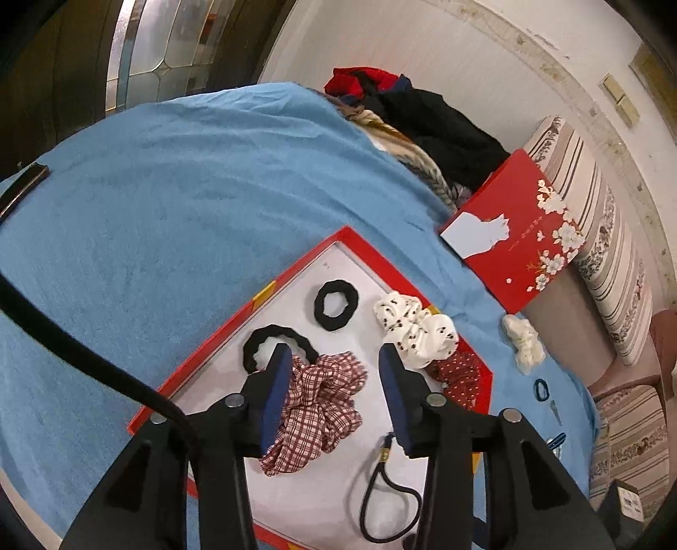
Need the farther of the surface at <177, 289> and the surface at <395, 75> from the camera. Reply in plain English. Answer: When the surface at <177, 289> and the surface at <395, 75> are compared by camera distance, the farther is the surface at <395, 75>.
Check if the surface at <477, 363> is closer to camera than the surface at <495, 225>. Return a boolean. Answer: True
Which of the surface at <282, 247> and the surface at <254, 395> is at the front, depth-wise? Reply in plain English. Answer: In the depth comparison of the surface at <282, 247> and the surface at <254, 395>, the closer one is the surface at <254, 395>.
